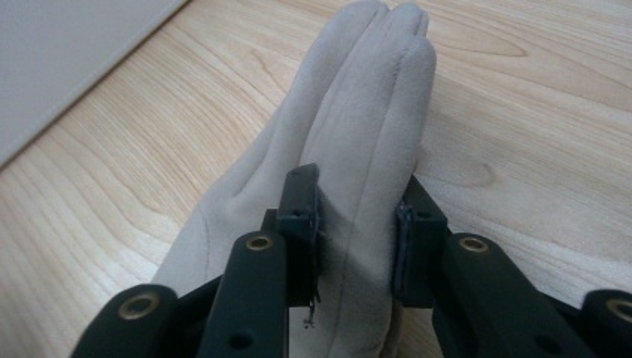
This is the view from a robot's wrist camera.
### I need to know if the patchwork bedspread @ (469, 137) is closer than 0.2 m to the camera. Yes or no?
not found

### Let me know the depth of the point at (489, 281). [m] Leave out the unit.
0.058

### Find the distance between the point at (105, 111) and the glove @ (365, 112). [m] Leave out the unit.
0.169

### Which is the closer of the two, the point at (222, 72) or the point at (605, 94)?
point at (605, 94)

